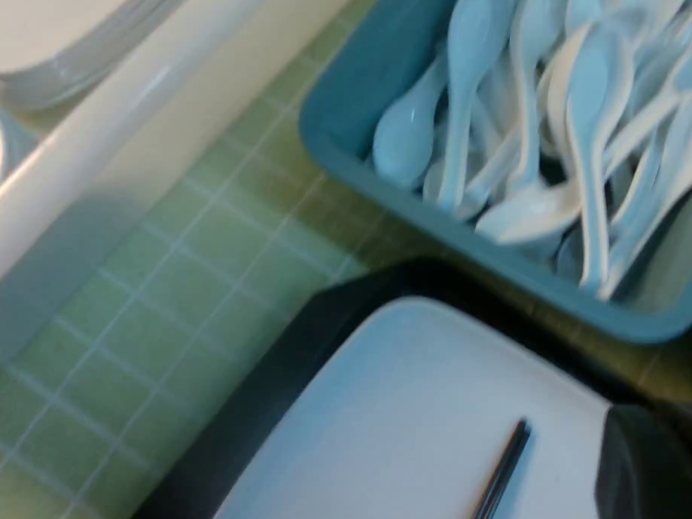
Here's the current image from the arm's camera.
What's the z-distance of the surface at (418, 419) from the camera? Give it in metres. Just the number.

0.391

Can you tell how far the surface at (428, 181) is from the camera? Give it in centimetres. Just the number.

39.7

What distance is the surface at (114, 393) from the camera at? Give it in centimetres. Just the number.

41.2

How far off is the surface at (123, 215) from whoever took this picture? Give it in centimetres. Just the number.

41.4

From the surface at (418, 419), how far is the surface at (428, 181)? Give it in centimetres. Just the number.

13.9

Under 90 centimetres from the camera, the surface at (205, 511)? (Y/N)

Y

